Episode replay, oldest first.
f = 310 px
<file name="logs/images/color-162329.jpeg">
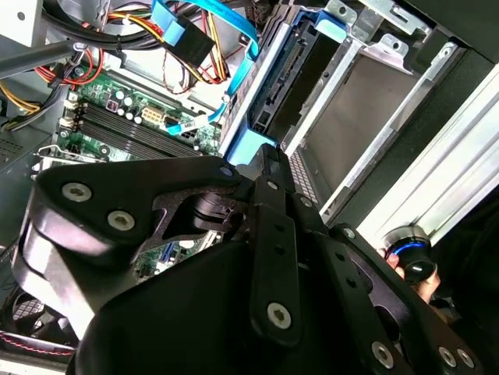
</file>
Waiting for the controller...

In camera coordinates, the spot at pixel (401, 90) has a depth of 208 mm.
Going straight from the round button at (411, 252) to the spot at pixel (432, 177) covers 103 mm.
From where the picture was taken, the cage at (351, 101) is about 284 mm away.
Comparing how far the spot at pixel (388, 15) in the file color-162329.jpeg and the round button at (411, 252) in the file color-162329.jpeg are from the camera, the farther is the round button at (411, 252) in the file color-162329.jpeg.
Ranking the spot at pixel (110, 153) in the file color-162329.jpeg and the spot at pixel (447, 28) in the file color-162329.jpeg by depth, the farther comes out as the spot at pixel (110, 153) in the file color-162329.jpeg.
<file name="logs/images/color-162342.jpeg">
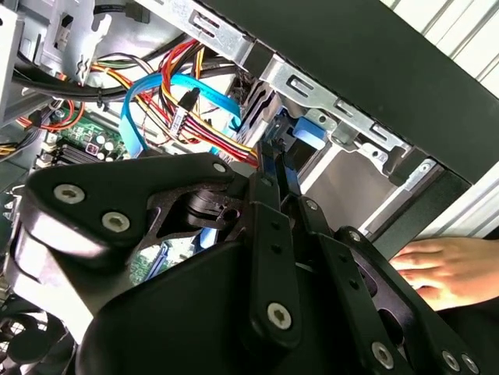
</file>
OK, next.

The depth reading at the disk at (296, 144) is 165 mm.
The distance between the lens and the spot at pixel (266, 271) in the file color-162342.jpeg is 75 mm.
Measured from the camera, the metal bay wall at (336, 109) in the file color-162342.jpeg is 140 mm away.
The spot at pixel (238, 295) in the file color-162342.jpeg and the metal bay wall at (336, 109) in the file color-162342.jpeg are 99 mm apart.
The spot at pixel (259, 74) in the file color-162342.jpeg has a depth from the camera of 132 mm.
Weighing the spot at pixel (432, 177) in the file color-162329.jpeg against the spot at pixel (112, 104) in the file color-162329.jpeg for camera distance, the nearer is the spot at pixel (112, 104) in the file color-162329.jpeg.
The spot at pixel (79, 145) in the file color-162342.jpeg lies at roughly 308 mm from the camera.
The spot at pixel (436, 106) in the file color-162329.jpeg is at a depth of 168 mm.
